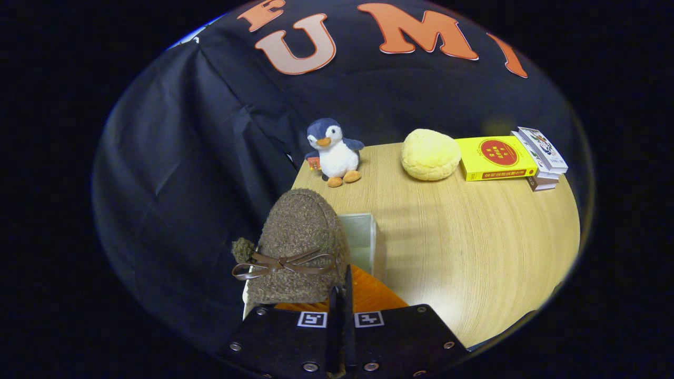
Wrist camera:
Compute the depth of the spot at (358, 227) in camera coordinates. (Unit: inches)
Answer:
10.5 in
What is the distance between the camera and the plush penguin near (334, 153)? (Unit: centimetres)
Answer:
47.9 cm
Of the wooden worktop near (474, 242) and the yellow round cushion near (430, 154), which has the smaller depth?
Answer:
the wooden worktop
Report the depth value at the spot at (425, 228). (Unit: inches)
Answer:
14.4 in
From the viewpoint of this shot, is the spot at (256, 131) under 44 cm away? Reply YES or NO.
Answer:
NO
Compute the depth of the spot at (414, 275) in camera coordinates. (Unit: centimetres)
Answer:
30.7 cm
